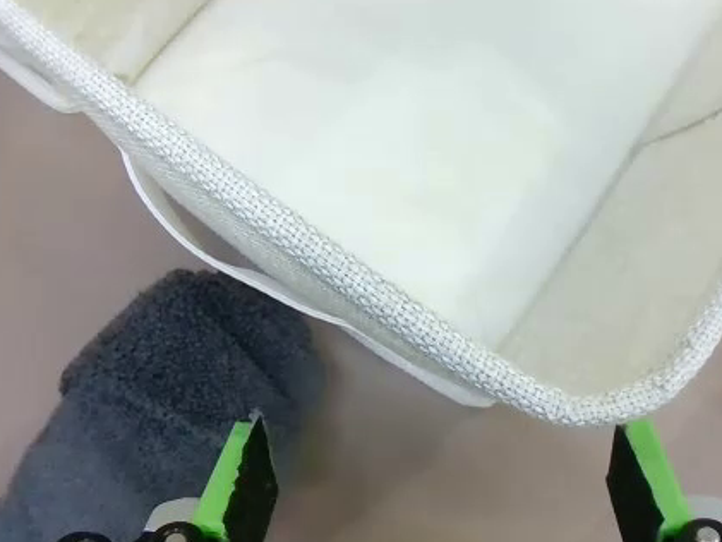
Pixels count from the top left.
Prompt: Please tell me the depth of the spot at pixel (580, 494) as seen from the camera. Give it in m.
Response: roughly 0.244 meters

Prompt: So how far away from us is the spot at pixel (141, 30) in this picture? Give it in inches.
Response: roughly 9.4 inches

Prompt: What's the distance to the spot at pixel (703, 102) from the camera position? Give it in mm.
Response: roughly 212 millimeters

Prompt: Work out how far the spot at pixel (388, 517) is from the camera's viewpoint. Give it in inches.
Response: roughly 9.5 inches

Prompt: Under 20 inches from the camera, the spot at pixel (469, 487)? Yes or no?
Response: yes

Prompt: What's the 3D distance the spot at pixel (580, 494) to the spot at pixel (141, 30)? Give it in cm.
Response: roughly 27.3 centimeters

